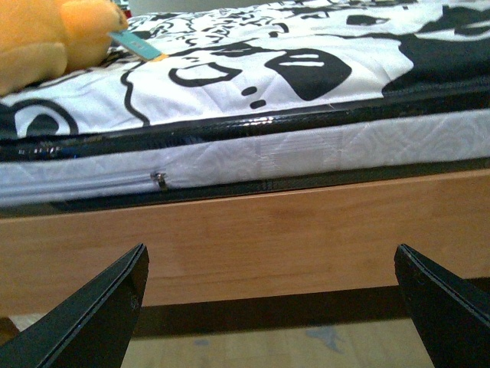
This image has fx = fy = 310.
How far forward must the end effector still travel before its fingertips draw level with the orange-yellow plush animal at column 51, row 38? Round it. 0.31 meters
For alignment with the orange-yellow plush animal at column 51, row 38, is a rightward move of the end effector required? no
